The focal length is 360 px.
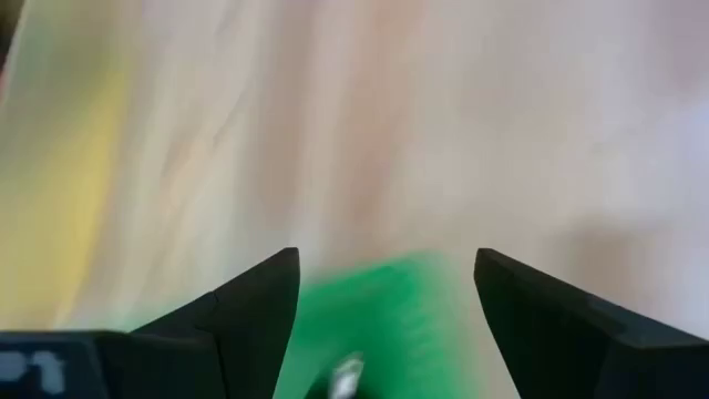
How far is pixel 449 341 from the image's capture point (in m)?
0.17

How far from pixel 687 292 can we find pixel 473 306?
99 millimetres

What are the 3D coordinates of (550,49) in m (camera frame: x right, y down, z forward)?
(0.100, -0.080, 0.185)

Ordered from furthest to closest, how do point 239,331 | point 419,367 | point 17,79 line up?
point 17,79
point 419,367
point 239,331

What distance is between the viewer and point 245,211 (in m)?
0.19

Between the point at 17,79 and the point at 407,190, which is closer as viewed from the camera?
the point at 407,190

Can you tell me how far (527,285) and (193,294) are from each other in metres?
0.17

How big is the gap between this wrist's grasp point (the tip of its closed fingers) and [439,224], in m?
0.08

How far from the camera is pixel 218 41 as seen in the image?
200 millimetres

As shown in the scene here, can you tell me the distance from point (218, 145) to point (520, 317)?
0.551 feet

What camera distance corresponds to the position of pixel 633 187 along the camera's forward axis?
17.4 centimetres

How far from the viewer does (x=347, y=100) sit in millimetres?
191

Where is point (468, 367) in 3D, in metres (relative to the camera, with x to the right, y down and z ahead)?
(0.053, 0.079, 0.170)

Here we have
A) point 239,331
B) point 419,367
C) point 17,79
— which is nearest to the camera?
point 239,331

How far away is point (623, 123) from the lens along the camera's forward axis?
6.99 inches

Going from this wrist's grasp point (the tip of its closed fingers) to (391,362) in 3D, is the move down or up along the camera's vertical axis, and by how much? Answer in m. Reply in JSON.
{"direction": "down", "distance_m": 0.059}

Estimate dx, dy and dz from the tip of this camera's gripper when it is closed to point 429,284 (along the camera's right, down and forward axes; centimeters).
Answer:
(2.5, 2.1, 6.7)

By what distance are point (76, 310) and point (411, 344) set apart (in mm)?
177

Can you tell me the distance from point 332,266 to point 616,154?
152 mm

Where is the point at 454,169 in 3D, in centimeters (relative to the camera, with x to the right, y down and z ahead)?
(4.9, -1.7, 18.2)

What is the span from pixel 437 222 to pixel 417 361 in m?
0.07

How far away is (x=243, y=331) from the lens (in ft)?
0.22

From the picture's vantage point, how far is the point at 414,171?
0.18 meters

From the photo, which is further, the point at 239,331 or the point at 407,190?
the point at 407,190

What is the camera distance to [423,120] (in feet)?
0.61

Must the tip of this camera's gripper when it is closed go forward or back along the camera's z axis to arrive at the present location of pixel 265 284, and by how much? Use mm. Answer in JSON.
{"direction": "back", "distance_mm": 30}
